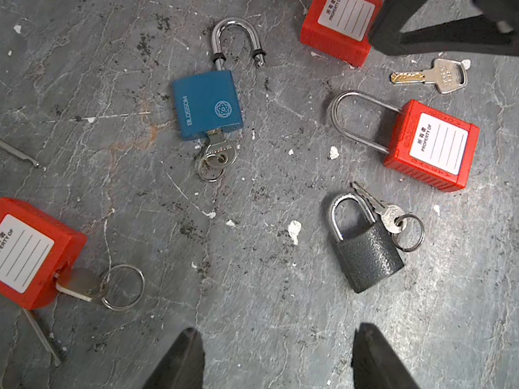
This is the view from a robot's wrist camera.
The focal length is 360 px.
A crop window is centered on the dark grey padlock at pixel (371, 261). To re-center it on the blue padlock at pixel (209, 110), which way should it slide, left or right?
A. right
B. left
B
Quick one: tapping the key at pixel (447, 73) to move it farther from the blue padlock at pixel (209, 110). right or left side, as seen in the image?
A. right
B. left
B
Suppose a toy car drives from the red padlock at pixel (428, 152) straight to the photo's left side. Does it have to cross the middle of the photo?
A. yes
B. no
A
